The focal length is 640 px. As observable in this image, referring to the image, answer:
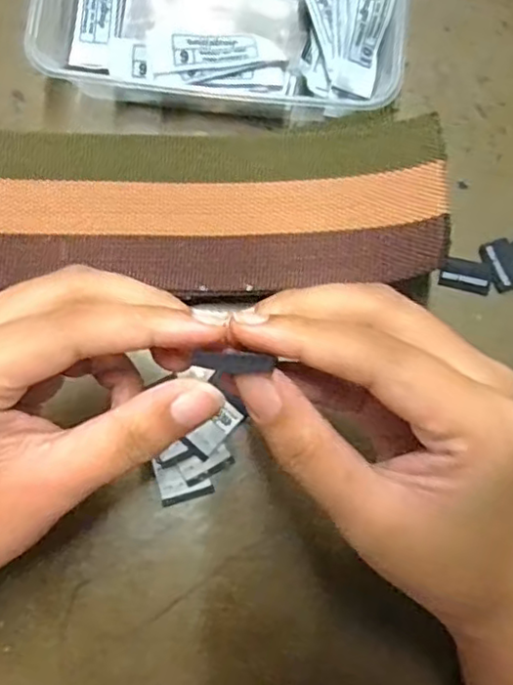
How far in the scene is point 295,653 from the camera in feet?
0.93

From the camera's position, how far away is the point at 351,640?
28.5cm

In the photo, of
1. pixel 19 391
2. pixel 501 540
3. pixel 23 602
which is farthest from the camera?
pixel 23 602

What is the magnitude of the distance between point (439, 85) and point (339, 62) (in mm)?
59

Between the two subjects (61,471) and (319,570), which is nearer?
(61,471)

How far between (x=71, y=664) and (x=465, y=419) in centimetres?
20.4

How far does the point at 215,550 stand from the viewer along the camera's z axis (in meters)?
0.29

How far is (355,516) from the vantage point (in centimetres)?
18.6

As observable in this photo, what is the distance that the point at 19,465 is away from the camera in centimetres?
18.0

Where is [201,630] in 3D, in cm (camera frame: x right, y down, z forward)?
(-2.4, 12.5, 28.1)

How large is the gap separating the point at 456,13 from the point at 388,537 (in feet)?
0.91

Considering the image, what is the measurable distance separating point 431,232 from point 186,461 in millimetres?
146

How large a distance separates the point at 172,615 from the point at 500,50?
0.32 m

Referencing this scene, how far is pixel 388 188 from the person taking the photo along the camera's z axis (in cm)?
28.5

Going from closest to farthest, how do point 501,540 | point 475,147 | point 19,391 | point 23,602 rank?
1. point 19,391
2. point 501,540
3. point 23,602
4. point 475,147

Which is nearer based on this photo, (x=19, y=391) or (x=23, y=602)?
(x=19, y=391)

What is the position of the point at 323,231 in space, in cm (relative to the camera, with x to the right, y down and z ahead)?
(3.0, -5.0, 28.8)

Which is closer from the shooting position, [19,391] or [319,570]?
[19,391]

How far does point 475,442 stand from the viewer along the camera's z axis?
17.8cm

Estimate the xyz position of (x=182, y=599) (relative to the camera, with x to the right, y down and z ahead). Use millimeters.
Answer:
(-33, 112, 282)

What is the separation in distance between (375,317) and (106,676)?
199 mm

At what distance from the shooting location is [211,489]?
0.29 meters

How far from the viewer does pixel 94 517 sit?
0.940ft
